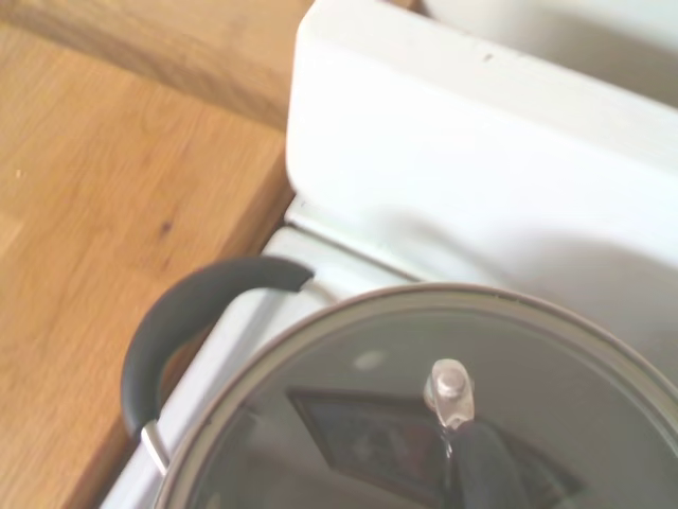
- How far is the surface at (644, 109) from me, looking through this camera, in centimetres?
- roughly 24.9 centimetres
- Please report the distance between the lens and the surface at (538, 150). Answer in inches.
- roughly 9.9 inches
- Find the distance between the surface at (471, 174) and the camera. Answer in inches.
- roughly 10.8 inches
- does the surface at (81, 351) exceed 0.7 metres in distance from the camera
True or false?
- false
